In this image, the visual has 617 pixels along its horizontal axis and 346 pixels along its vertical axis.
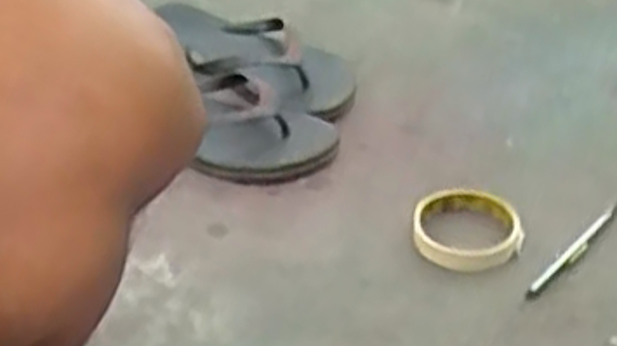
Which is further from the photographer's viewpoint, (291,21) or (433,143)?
(291,21)

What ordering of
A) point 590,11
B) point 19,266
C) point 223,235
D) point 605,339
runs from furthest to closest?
point 590,11 > point 223,235 > point 605,339 > point 19,266

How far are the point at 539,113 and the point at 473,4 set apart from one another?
186 mm

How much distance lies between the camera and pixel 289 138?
1.021 m

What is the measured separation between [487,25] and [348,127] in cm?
21.5

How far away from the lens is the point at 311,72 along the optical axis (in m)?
1.109

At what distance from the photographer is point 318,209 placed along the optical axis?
0.963 metres

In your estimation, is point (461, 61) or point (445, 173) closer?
point (445, 173)

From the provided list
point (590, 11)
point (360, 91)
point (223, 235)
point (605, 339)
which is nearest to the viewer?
point (605, 339)

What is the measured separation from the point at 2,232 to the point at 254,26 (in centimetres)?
77.9

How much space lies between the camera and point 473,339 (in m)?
0.845

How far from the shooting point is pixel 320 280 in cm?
90.4

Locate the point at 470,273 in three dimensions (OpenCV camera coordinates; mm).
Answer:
(127, 79, 898)

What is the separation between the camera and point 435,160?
1.008m

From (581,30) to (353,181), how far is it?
1.097 ft

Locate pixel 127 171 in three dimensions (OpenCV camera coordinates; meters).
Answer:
(-0.073, -0.001, 0.452)

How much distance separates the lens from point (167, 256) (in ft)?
3.031

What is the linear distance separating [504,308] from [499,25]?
39.2 cm

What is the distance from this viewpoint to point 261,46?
1.156 metres

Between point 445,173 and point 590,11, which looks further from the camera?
point 590,11

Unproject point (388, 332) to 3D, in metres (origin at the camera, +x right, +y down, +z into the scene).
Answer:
(0.060, 0.121, 0.857)

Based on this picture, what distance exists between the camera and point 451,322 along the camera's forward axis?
861 millimetres

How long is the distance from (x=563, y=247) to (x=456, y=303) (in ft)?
0.357
